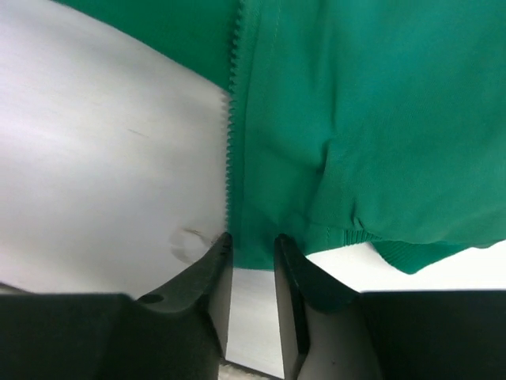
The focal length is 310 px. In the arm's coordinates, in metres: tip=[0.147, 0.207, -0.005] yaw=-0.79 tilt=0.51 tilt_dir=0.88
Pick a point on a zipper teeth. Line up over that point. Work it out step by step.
Zipper teeth: pixel (231, 119)
Going straight down, the gripper lands at: (253, 236)
Offset right in the picture ≈ -0.009 m
Offset up in the picture ≈ 0.057 m
Picture right, in the arm's axes = (cos(yaw), sin(yaw)) = (cos(-0.79), sin(-0.79)) = (0.704, -0.710)
Picture up, in the arm's axes = (-sin(yaw), cos(yaw)) = (0.710, 0.704)
Move = offset right * picture right + offset up * picture up = -0.009 * (0.704, -0.710) + 0.057 * (0.710, 0.704) = (0.034, 0.047) m
New position = tip + move = (0.147, 0.207) + (0.034, 0.047) = (0.181, 0.254) m
Length of the move = sqrt(0.034^2 + 0.047^2) = 0.058 m
Lined up before the move (within 0.02 m)? 0.058 >= 0.02, so no
